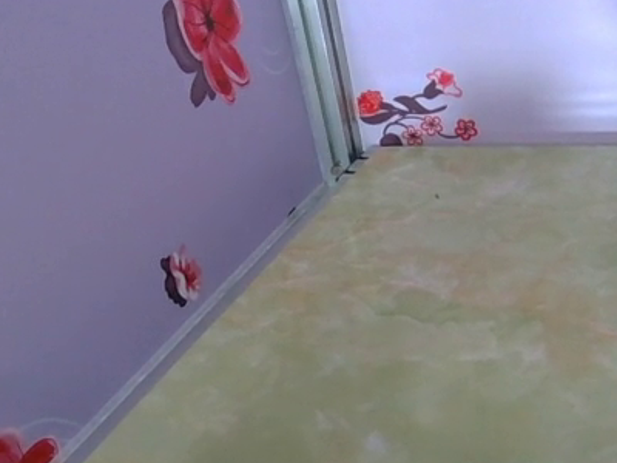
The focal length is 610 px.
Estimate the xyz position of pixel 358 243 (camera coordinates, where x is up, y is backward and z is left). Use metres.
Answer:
(-0.008, -0.408, -0.034)

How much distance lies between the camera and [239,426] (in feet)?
0.928

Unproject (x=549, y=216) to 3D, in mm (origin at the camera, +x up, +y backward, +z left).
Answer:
(9, -383, -153)

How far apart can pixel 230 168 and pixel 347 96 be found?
0.156 m

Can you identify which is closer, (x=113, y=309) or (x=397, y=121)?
(x=113, y=309)

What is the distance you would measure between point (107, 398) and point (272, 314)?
12.9 cm

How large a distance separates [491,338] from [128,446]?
185 millimetres

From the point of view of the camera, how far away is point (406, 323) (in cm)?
32.2

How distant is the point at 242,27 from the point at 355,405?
1.068ft

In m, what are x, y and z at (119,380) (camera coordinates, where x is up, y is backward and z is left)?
(-0.099, -0.397, 0.125)

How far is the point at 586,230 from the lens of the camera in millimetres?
360

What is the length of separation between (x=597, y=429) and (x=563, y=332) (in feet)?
0.202

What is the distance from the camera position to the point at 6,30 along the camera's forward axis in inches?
12.74

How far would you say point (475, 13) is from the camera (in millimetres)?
491

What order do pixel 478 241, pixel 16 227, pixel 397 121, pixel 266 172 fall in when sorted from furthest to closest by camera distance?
pixel 397 121, pixel 266 172, pixel 478 241, pixel 16 227

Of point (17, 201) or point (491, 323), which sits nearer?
point (491, 323)

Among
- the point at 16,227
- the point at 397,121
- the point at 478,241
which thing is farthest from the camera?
the point at 397,121

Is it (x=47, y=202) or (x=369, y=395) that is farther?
(x=47, y=202)

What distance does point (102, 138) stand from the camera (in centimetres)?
37.8

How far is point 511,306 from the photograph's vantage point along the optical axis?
315mm

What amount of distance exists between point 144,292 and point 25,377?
0.097 meters

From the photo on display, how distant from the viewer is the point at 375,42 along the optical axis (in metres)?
0.544

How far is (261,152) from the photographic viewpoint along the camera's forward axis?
516 mm
